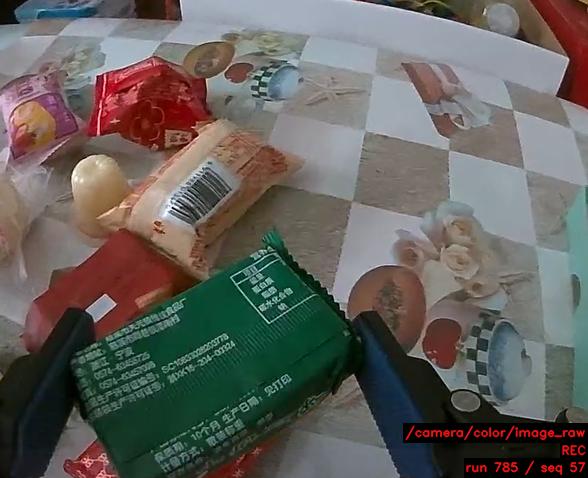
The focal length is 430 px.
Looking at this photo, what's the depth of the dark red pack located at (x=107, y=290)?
17 cm, roughly.
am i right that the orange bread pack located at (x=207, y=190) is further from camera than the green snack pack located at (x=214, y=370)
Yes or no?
Yes.
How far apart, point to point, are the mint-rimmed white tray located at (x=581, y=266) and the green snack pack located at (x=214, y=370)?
roughly 21 cm
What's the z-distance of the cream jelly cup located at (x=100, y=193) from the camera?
About 20 cm from the camera.
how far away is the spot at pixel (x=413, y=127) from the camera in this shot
I'd say 29 cm.
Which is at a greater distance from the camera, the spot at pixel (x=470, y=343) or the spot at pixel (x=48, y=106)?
The spot at pixel (x=48, y=106) is the more distant one.
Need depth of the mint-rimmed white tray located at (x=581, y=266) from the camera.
Somewhere near 20 cm.
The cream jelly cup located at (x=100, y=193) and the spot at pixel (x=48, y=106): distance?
That's roughly 9 cm.
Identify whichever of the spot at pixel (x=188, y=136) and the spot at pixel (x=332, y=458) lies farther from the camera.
The farther one is the spot at pixel (x=188, y=136).
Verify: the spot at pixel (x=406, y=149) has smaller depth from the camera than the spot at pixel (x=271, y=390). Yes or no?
No.
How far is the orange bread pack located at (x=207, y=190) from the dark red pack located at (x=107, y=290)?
Roughly 6 cm.
